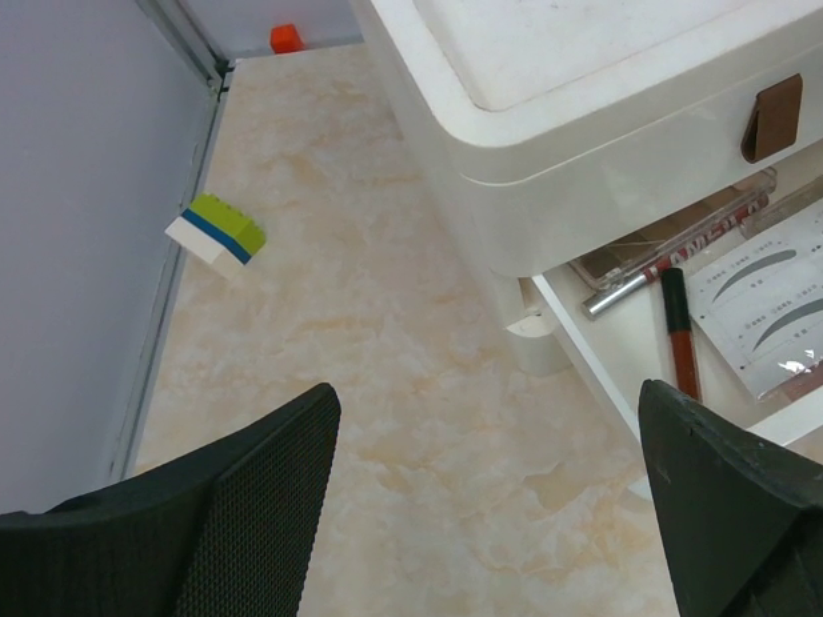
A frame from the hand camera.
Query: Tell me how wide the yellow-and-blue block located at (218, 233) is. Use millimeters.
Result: roughly 70 mm
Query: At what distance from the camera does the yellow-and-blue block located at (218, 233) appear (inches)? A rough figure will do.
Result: 19 in or so.
